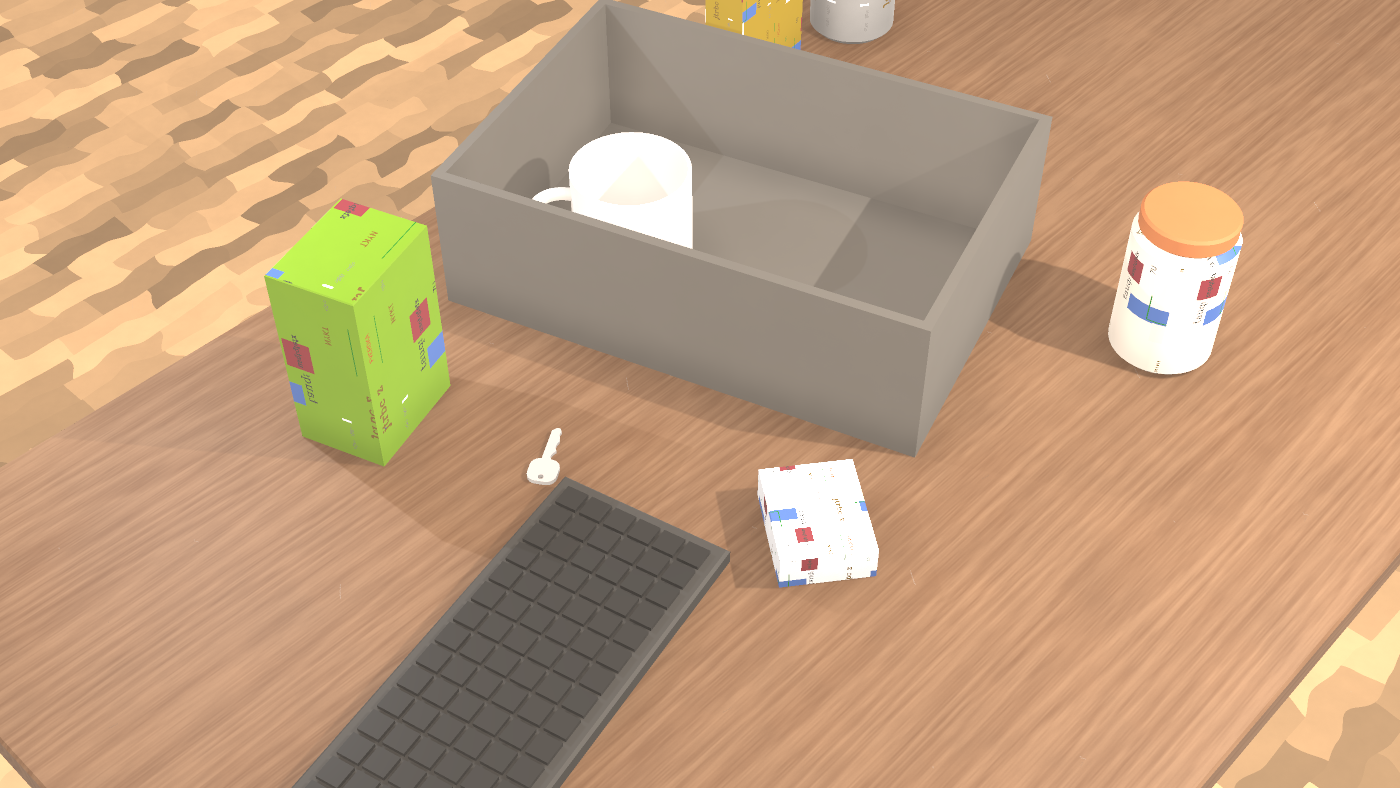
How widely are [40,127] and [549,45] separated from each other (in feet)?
2.781

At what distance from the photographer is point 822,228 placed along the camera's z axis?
1371 mm

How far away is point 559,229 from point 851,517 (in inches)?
11.45

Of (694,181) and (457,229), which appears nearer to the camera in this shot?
(457,229)

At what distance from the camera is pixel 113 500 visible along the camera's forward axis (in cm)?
117.2

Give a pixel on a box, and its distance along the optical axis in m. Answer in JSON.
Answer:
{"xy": [360, 330], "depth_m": 1.104}

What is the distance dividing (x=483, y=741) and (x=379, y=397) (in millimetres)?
262

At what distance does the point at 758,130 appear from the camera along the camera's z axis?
140.4 centimetres

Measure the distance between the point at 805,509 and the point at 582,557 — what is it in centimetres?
14.9

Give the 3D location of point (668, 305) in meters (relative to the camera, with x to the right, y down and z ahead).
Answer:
(-0.022, -0.062, 1.209)

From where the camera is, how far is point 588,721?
1.028 meters

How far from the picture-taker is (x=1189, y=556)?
113.5 centimetres

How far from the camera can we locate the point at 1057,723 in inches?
41.05

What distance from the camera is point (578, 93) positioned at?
54.91 inches

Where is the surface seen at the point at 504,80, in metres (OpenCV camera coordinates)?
(-0.329, -0.527, 2.890)

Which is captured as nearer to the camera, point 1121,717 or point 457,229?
point 1121,717

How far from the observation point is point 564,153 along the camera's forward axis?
55.34 inches

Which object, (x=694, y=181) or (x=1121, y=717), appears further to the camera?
(x=694, y=181)
